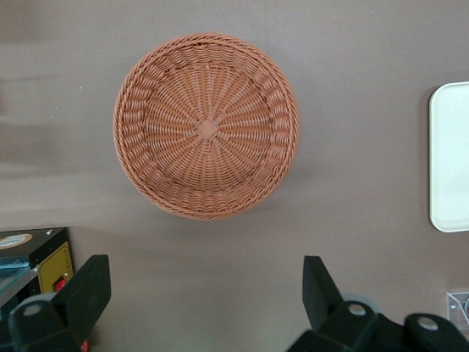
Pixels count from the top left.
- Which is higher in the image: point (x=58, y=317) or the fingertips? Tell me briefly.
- The fingertips are higher in the image.
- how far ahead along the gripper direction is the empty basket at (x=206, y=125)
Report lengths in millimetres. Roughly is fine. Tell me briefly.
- Looks like 407 millimeters.
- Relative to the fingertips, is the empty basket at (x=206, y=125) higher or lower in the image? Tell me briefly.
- In the image, the empty basket at (x=206, y=125) appears higher than the fingertips.
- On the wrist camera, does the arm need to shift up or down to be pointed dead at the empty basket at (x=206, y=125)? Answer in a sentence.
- Shift up, then it points at the empty basket at (x=206, y=125).
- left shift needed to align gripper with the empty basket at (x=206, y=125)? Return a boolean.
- true
